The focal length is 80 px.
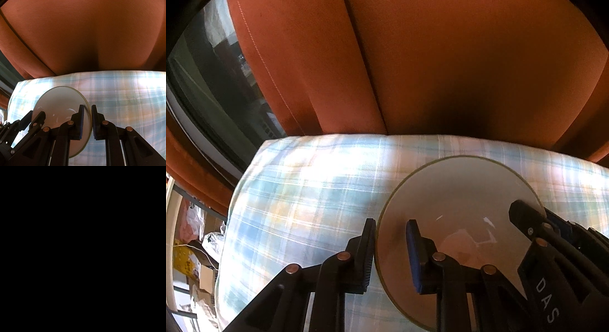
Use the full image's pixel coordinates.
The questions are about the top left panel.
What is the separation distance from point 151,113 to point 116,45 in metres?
0.186

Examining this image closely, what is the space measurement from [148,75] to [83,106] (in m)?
0.209

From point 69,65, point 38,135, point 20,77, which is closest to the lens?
point 38,135

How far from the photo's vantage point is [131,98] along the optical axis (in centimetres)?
16.0

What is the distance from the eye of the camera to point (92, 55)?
18.6 cm

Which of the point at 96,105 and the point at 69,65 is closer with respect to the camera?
the point at 96,105

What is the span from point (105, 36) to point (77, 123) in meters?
0.157

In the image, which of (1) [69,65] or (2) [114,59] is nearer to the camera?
(2) [114,59]

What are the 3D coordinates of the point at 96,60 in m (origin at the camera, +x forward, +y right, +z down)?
(0.200, 0.035, -0.059)

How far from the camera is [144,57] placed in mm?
162

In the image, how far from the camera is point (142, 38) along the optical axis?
11.5 cm

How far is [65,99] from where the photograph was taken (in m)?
0.127

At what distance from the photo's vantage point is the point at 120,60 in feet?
0.626

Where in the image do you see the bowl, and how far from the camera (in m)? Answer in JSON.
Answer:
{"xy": [62, 100], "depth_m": 0.130}

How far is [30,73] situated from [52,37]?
0.571 feet

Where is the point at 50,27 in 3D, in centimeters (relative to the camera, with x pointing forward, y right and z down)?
(11.2, -6.2, -10.5)

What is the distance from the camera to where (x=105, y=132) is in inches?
2.43

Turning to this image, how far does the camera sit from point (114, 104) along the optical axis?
0.164 metres

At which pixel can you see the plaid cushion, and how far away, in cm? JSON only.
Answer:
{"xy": [138, 102], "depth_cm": 15.1}
